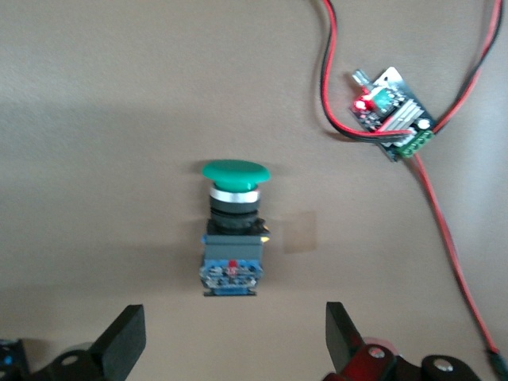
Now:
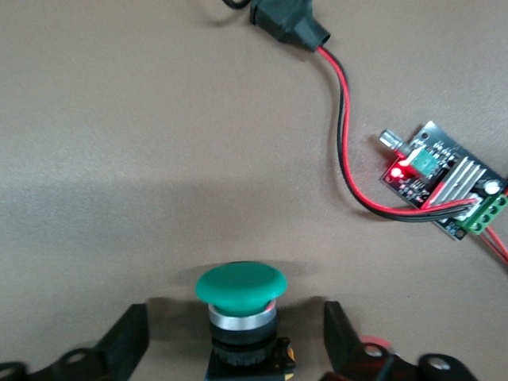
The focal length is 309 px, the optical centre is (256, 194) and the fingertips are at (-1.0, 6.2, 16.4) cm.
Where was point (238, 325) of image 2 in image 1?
[232, 199]
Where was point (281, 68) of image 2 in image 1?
[284, 2]
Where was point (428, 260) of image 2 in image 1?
[371, 174]
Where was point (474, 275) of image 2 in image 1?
[399, 189]
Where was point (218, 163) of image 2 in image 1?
[223, 78]
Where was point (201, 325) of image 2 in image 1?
[199, 203]
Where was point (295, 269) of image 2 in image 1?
[274, 170]
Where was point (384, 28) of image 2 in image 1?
out of view
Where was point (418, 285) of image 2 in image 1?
[361, 191]
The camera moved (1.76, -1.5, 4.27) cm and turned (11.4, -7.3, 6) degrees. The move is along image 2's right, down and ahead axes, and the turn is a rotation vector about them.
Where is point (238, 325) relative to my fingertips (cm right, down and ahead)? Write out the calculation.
Same point in image 1: (232, 199)
Lens distortion: small
With the camera's turn undone = (232, 199) rotated by (-11.4, 7.3, -6) degrees = (275, 262)
Parallax in y = 262 − 325 = -63 px
Pixels from centre = 262 − 194 = 68 px
Depth = (focal length × move down − pixels from centre × move ahead) / parallax = (309 × (-1.5) − 68 × 4.27) / (-63) = (-463.5 − 290.36) / (-63) = -753.86 / (-63) = 12.0 cm
Right of the camera = (x − centre x) × depth / focal length = (238 − 256) × 12.0 / 309 = -0.7 cm
Down from the camera = (y − centre y) × depth / focal length = (325 − 194) × 12.0 / 309 = 5.1 cm
From the fingertips = (right, down, depth) − fingertips = (-0.7, 5.1, 12.0) − (-1.0, 6.2, 16.4) = (0.3, -1.1, -4.4) cm
Between the fingers? maybe
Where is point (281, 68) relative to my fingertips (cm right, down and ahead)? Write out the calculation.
Same point in image 1: (284, 2)
Lens distortion: small
With the camera's turn undone = (284, 2) rotated by (-11.4, 7.3, -6) degrees = (304, 73)
Parallax in x = 304 − 281 = 23 px
Pixels from centre = 304 − 256 = 48 px
Depth = (focal length × move right − pixels from centre × move ahead) / parallax = (309 × 1.76 − 48 × 4.27) / 23 = (543.84 − 204.96) / 23 = 338.88 / 23 = 14.7 cm
Right of the camera = (x − centre x) × depth / focal length = (281 − 256) × 14.7 / 309 = 1.2 cm
Down from the camera = (y − centre y) × depth / focal length = (68 − 194) × 14.7 / 309 = -6.0 cm
From the fingertips = (right, down, depth) − fingertips = (1.2, -6.0, 14.7) − (-1.0, 6.2, 16.4) = (2.2, -12.2, -1.7) cm
Between the fingers? no
